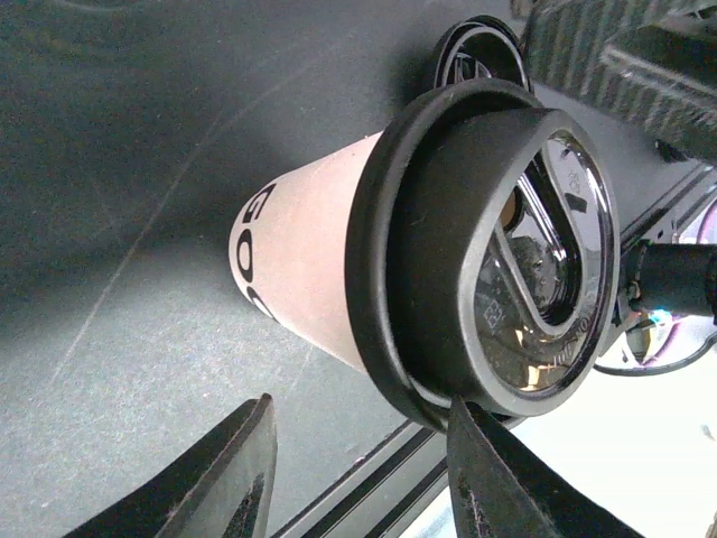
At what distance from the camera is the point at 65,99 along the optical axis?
0.142 metres

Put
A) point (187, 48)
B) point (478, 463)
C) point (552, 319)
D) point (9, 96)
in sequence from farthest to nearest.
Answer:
point (187, 48) > point (9, 96) > point (552, 319) > point (478, 463)

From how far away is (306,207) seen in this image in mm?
117

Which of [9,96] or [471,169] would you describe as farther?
[9,96]

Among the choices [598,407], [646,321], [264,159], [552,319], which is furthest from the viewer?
[646,321]

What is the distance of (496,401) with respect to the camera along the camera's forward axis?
0.089 metres

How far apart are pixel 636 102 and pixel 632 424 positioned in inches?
18.43

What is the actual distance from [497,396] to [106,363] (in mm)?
136

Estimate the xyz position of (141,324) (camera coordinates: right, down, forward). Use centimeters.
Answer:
(-8.1, 1.9, 16.1)

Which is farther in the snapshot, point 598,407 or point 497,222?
point 598,407

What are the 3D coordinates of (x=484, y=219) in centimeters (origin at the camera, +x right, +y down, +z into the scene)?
(2.3, -1.0, 8.0)

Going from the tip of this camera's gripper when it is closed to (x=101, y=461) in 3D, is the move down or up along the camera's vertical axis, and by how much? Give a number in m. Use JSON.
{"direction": "down", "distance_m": 0.035}

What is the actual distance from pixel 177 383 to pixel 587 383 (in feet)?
1.135

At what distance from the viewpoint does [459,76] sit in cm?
24.1

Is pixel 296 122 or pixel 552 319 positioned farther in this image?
pixel 296 122

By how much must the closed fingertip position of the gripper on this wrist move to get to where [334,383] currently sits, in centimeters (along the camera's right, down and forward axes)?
(-1.3, 2.2, 12.2)

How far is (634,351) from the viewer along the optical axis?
1.431 ft

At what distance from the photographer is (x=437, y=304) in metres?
0.083

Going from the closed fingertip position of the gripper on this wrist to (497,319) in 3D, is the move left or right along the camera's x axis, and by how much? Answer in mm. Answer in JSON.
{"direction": "right", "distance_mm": 28}

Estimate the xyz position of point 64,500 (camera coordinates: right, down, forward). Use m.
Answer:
(-0.102, 0.079, 0.150)

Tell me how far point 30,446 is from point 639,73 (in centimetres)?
19.8

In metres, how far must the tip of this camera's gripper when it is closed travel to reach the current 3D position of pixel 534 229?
0.059

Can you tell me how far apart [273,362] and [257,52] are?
0.133 m

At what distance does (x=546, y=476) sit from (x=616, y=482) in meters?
0.478

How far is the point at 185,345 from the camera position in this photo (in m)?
0.171

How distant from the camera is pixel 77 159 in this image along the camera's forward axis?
0.146 m

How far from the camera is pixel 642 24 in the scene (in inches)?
3.11
